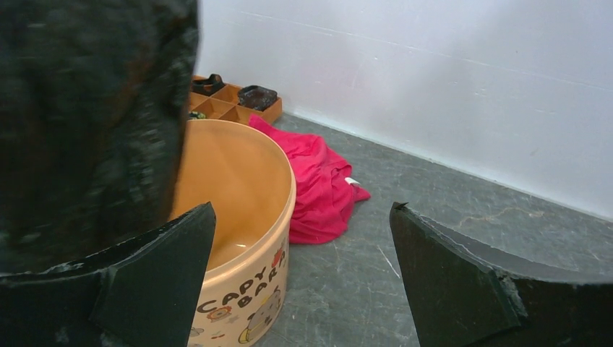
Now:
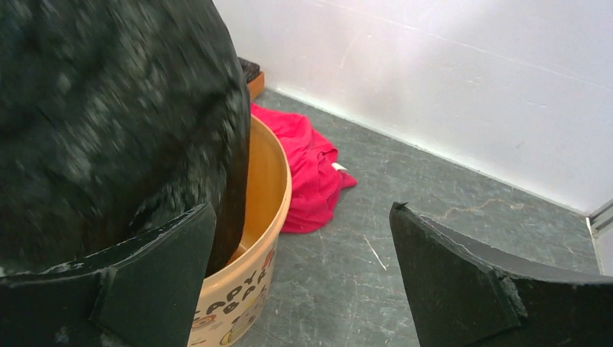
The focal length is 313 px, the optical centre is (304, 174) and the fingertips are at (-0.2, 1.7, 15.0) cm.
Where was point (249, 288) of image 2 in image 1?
[260, 283]
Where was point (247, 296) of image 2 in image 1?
[260, 292]
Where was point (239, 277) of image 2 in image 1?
[248, 269]
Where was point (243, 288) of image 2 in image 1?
[254, 283]
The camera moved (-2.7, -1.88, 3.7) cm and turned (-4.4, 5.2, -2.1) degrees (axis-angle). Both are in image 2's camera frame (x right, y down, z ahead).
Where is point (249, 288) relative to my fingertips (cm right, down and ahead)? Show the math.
In image 1: (260, 283)
Lens distortion: small
Without the rotation = (260, 283) rotated by (4.4, -5.2, 2.1) degrees = (228, 256)
Parallax in y = 256 - 288 = -32 px
Pixels from centre = 256 - 174 = 82 px
Depth = (focal length · move down - pixels from centre · move ahead) / parallax = (313 · (-1.88) - 82 · 3.7) / (-32) = (-588.44 - 303.4) / (-32) = -891.84 / (-32) = 27.9 cm
Right of the camera = (x - centre x) · depth / focal length = (249 - 304) · 27.9 / 313 = -4.9 cm
Down from the camera = (y - centre y) · depth / focal length = (288 - 174) · 27.9 / 313 = 10.2 cm
Offset = (right, down, depth) - fingertips = (-4.9, 10.2, 27.9) - (-0.2, 1.7, 15.0) = (-4.7, 8.5, 12.9) cm
Between the fingers? no
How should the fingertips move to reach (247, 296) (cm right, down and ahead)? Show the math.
In image 1: (260, 292)
Lens distortion: small
Without the rotation = (260, 292) rotated by (4.4, -5.2, 2.1) degrees = (228, 265)
Parallax in y = 265 - 296 = -31 px
Pixels from centre = 265 - 174 = 91 px
Depth = (focal length · move down - pixels from centre · move ahead) / parallax = (313 · (-1.88) - 91 · 3.7) / (-31) = (-588.44 - 336.7) / (-31) = -925.14 / (-31) = 29.8 cm
Right of the camera = (x - centre x) · depth / focal length = (247 - 304) · 29.8 / 313 = -5.4 cm
Down from the camera = (y - centre y) · depth / focal length = (296 - 174) · 29.8 / 313 = 11.6 cm
Offset = (right, down, depth) - fingertips = (-5.4, 11.6, 29.8) - (-0.2, 1.7, 15.0) = (-5.2, 9.9, 14.8) cm
Between the fingers? no
